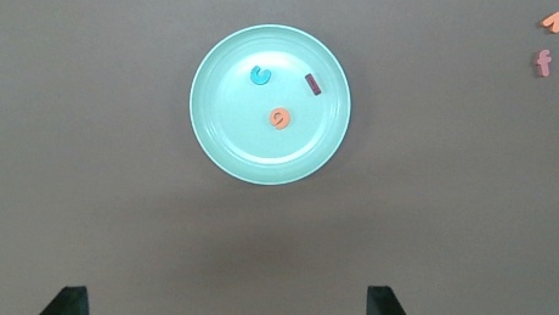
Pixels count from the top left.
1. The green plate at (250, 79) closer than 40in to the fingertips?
yep
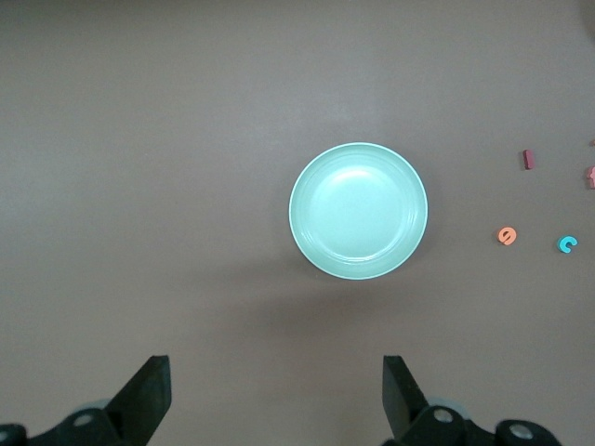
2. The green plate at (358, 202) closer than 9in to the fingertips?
nope
